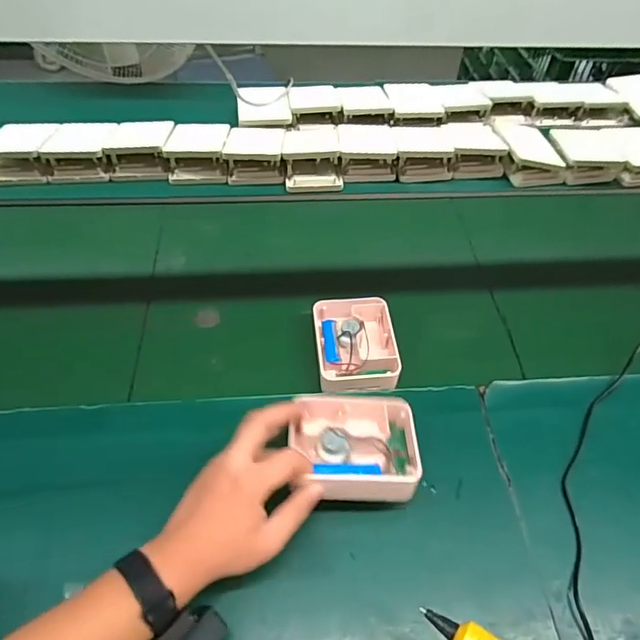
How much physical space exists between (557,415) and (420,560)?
0.797 feet

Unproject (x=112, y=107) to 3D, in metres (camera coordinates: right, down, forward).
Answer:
(-0.441, -0.450, 1.091)

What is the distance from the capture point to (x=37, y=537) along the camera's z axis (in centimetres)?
56.6

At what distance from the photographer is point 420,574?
0.486 m

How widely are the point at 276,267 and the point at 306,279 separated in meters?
0.056

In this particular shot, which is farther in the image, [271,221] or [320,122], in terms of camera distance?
[320,122]

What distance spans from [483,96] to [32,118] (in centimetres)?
93.7

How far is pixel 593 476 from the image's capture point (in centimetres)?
54.7

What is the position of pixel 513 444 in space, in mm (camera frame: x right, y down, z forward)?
(226, 145, 575)

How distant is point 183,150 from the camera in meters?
0.884

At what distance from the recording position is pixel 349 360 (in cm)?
63.1

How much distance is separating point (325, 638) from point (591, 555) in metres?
0.279

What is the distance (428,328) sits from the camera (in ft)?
2.791

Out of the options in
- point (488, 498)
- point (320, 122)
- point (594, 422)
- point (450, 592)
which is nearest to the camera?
point (450, 592)

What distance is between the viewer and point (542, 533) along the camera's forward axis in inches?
20.06

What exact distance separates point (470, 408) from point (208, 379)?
1.095 feet

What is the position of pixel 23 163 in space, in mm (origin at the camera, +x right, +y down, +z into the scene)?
(-511, -269, 885)

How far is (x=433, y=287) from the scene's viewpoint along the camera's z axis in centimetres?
84.9

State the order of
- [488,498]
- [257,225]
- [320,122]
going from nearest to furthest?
[488,498], [257,225], [320,122]

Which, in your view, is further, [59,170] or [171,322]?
[59,170]

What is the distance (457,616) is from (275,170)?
0.721m

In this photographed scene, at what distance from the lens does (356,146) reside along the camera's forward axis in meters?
0.896

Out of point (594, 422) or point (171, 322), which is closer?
point (594, 422)
